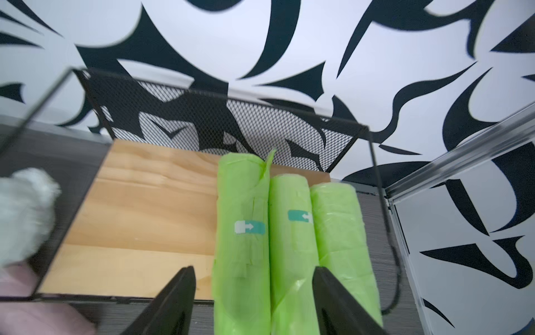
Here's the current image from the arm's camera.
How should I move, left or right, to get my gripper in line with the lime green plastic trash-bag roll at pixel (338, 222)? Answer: right
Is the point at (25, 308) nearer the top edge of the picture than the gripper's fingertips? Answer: no
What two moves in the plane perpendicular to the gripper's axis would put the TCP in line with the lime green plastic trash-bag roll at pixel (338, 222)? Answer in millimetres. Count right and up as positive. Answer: (78, -37)
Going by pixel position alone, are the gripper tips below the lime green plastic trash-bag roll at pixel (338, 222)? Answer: yes
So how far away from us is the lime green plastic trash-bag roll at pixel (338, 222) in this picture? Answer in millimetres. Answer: 182
